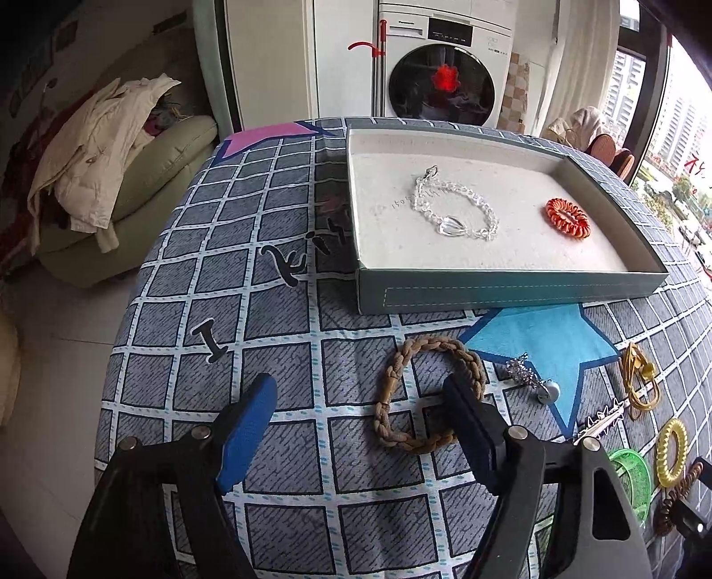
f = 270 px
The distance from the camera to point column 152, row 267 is 173 millimetres.
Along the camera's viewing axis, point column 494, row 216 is 194 millimetres out.
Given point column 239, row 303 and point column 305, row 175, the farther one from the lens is point column 305, row 175.
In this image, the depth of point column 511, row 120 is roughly 1009 millimetres.
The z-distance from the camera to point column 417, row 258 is 167 millimetres.
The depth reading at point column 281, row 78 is 654 millimetres.
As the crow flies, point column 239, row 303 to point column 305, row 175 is 151 millimetres.
